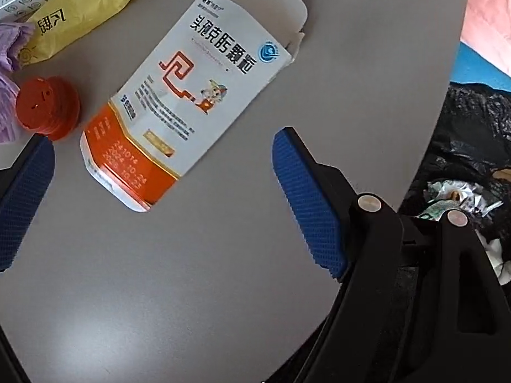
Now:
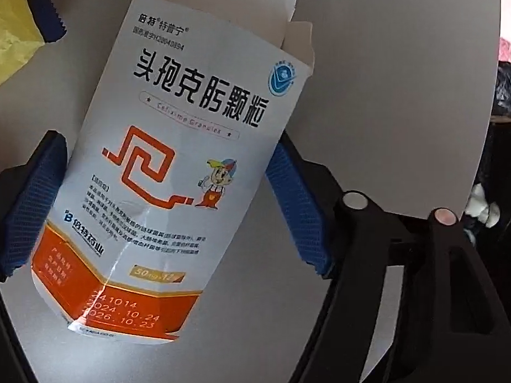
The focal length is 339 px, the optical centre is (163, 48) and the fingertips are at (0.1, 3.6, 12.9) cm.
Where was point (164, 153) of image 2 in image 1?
[189, 65]
